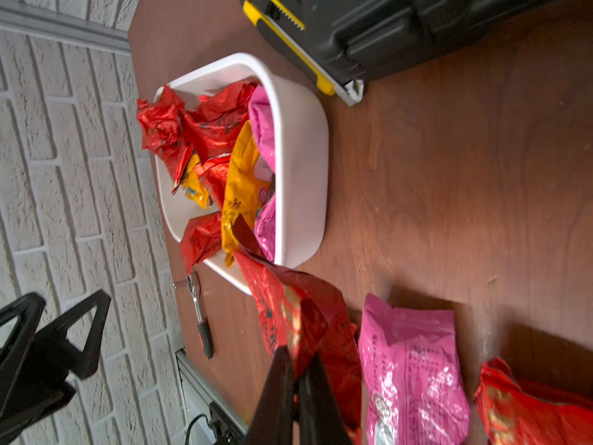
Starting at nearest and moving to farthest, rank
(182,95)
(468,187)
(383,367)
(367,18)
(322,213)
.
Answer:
(367,18)
(468,187)
(383,367)
(322,213)
(182,95)

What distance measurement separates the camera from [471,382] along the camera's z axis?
153 millimetres

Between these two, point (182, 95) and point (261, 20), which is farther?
point (182, 95)

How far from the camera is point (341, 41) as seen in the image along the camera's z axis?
0.362ft

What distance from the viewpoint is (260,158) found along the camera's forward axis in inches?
7.53

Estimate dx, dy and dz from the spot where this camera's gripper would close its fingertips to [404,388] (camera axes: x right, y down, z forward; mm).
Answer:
(64, 44, 57)

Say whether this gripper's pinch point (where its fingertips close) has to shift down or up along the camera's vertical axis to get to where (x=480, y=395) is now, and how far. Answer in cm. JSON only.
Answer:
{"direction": "down", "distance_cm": 3.2}

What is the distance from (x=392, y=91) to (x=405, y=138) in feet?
0.097

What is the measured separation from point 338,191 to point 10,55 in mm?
689

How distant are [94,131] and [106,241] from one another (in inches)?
9.06

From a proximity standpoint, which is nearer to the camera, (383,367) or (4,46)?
(383,367)

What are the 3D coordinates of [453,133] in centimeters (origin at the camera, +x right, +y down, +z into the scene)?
(8.6, -4.6, 13.6)

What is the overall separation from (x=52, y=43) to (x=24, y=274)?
1.431 feet

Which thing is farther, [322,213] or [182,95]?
[182,95]

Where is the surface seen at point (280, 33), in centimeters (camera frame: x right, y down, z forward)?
(-1.2, -13.5, 18.8)

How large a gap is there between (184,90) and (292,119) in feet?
0.499

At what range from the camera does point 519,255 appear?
0.412ft

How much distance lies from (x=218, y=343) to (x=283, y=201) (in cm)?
38.7

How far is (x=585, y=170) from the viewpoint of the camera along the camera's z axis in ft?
0.344

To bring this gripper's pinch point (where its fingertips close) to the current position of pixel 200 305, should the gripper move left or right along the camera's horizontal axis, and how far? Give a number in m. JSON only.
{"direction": "left", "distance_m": 0.180}

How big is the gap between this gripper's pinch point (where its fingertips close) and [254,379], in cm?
33.0

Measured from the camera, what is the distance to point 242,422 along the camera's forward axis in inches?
17.07

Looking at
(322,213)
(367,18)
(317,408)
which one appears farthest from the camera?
(322,213)

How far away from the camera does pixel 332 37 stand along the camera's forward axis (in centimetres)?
10.8

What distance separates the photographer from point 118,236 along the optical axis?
581 millimetres

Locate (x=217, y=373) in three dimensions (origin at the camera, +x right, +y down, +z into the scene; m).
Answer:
(-0.151, 0.267, 0.479)

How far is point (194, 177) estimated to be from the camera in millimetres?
254
